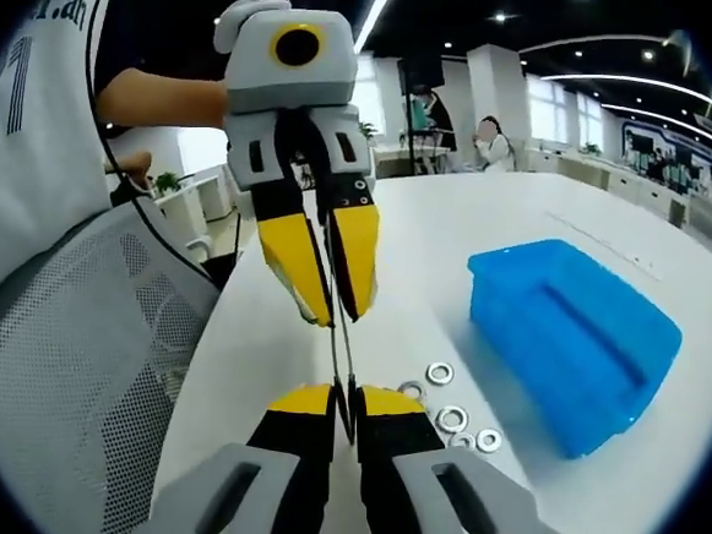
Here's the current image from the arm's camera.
[INFO] Euclidean distance point (428, 86) to the washers at pixel (454, 419): 204.3 cm
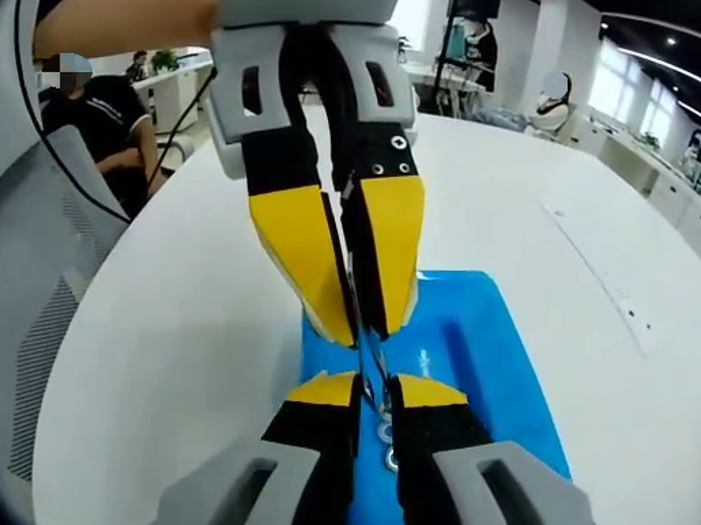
[INFO] Euclidean distance point (381, 482) to point (577, 70): 462.6 cm
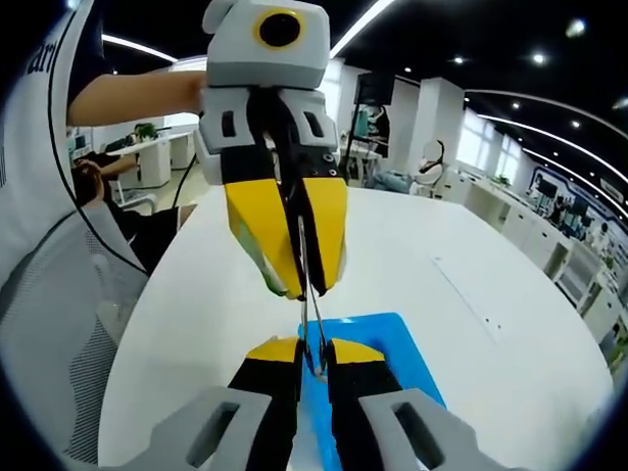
[INFO] Euclidean distance point (334, 207) to point (354, 232): 42.9 cm
